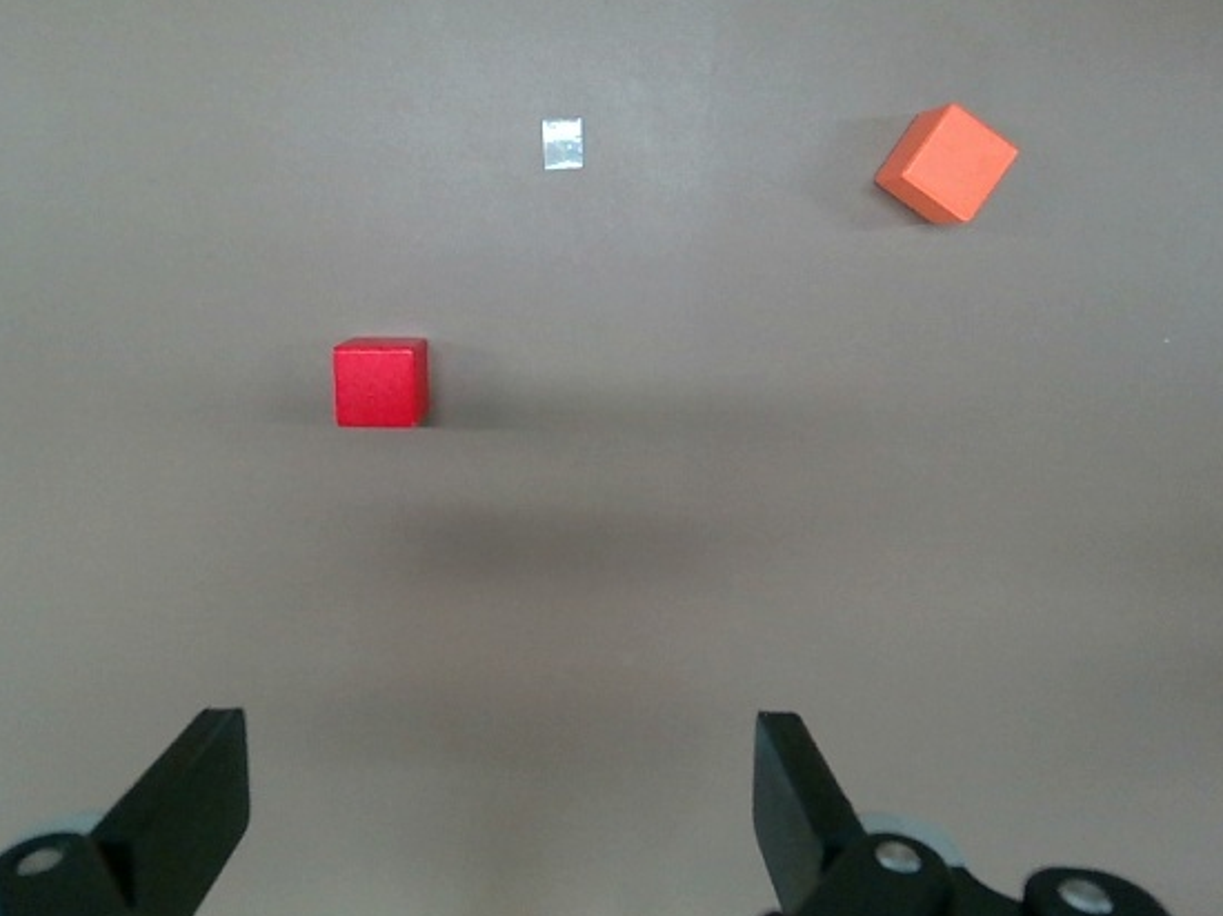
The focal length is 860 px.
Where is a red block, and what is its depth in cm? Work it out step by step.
Location: (381, 372)
Endpoints: (381, 339), (381, 425)
Size in the image = 425 - 339 = 86 px
Real size: about 5.3 cm
Distance from the camera = focal length * real size / size in the image = 860 * 5.3 / 86 = 53.0 cm
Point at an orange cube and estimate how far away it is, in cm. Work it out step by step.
Location: (948, 161)
Endpoints: (905, 136), (989, 195)
Size in the image = sqrt((989 - 905)^2 + (195 - 136)^2) = 103 px
Real size: about 5.9 cm
Distance from the camera = focal length * real size / size in the image = 860 * 5.9 / 103 = 49.3 cm
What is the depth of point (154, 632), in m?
0.60
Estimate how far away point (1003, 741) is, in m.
0.61
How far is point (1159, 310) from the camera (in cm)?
55.2
